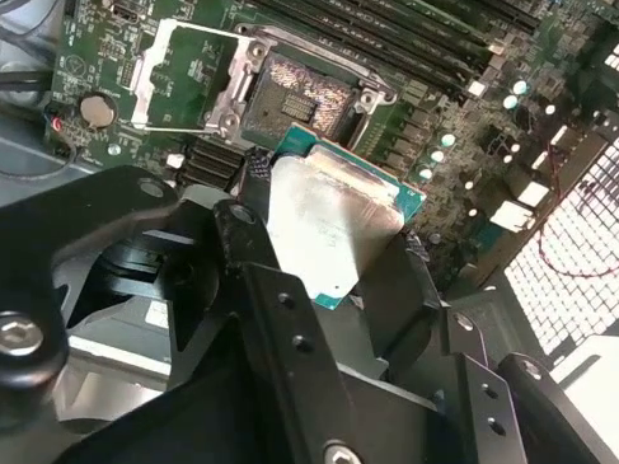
**Question:** How far into the scene is the spot at (x=525, y=41), counting from the camera?
**Answer:** 0.291 meters

**Question:** So which is further, the spot at (x=73, y=201) or the spot at (x=106, y=87)?
**Answer:** the spot at (x=106, y=87)

**Question:** please estimate depth for the spot at (x=542, y=102)
**Answer:** 0.309 meters

**Question:** In this picture, how far from the camera is the spot at (x=418, y=167)?
**Answer:** 0.331 meters

